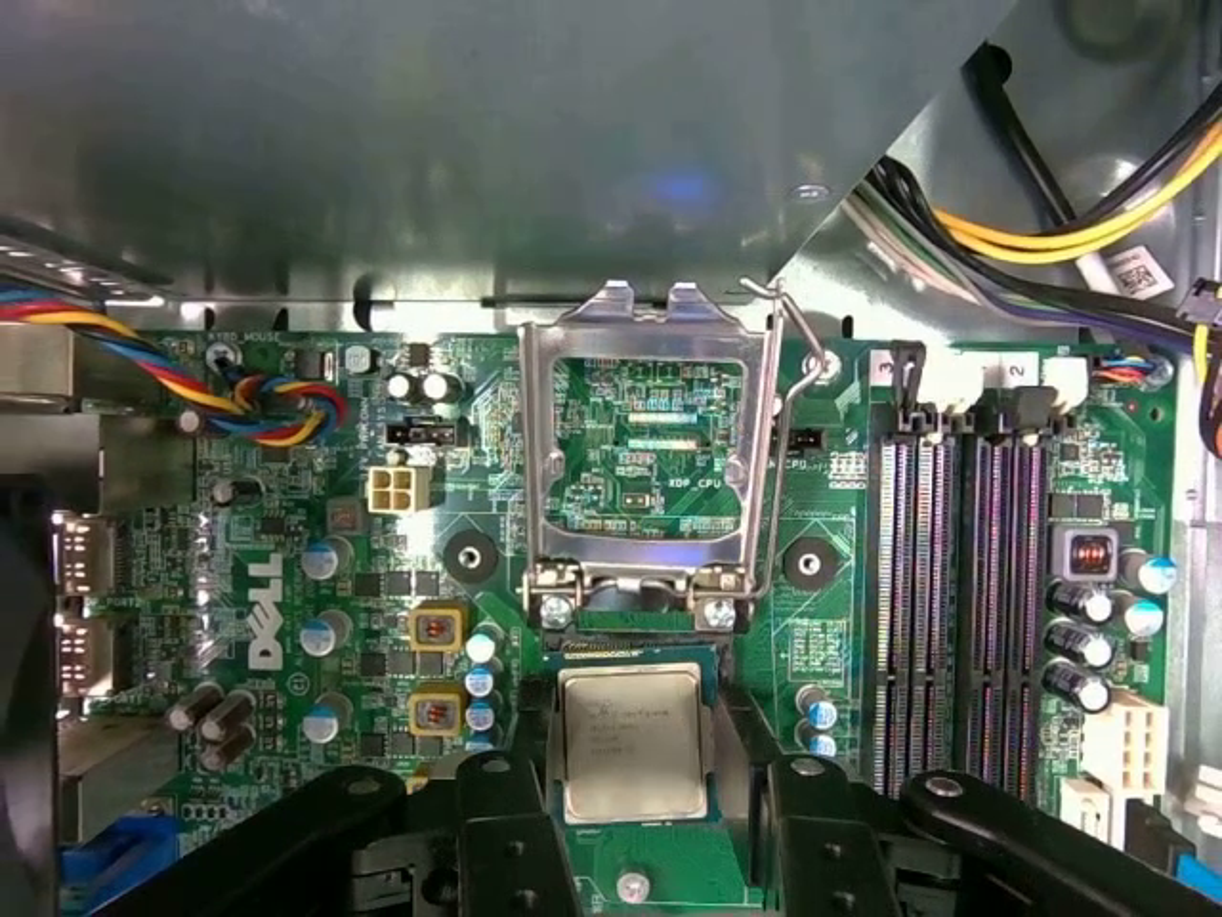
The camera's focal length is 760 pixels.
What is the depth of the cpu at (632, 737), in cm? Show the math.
Real size: about 3.3 cm
Edges: (632, 665), (632, 822)
Apparent size = 822 - 665 = 157 px
Distance from the camera = focal length * real size / apparent size = 760 * 3.3 / 157 = 16.0 cm
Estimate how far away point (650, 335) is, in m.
0.142
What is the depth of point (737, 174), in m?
0.093
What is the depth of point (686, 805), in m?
0.163
